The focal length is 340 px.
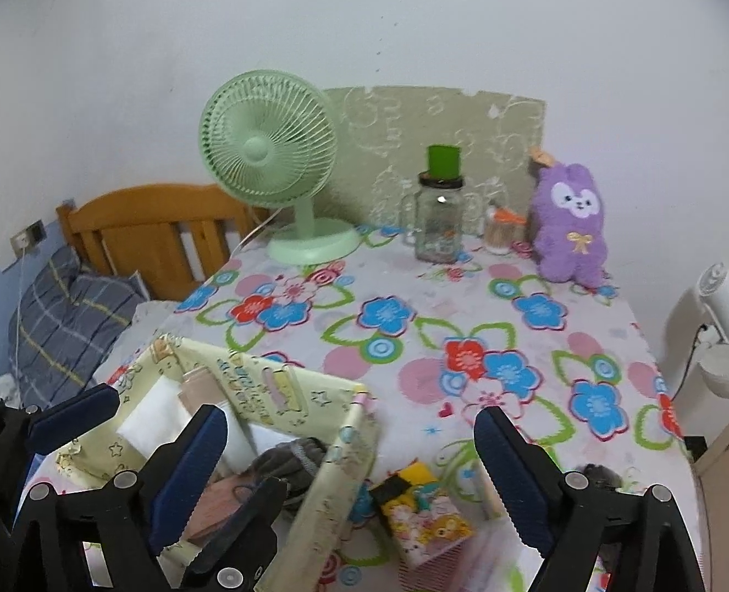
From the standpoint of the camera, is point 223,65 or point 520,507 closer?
point 520,507

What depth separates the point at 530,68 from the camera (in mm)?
441

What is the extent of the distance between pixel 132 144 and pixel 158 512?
992mm

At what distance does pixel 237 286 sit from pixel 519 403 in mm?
440

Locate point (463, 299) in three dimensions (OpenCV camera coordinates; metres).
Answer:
(0.138, 0.004, 0.462)

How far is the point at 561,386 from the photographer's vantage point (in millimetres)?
318

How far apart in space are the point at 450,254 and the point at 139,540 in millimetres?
531

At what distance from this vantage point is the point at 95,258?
3.122 ft

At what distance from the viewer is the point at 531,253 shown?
57.6 centimetres

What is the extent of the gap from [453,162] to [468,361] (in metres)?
0.292

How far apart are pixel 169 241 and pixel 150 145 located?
277mm

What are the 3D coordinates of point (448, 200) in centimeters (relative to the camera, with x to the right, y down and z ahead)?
(12.7, -14.4, 48.6)

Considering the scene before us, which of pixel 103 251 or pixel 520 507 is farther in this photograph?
pixel 103 251

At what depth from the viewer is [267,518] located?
0.090 m

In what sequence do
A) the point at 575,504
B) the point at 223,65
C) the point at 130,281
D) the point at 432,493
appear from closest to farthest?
the point at 575,504 → the point at 432,493 → the point at 223,65 → the point at 130,281

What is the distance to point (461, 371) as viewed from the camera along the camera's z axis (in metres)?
0.348

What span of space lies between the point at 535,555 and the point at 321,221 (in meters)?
0.636

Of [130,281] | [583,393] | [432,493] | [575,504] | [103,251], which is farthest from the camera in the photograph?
[103,251]

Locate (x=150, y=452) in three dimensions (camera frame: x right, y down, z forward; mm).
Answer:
(-167, 120, 206)

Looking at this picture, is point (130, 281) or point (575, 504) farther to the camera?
point (130, 281)

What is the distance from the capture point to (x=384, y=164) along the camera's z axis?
62.0cm

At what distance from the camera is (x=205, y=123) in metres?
0.420

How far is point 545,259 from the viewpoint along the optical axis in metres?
0.495
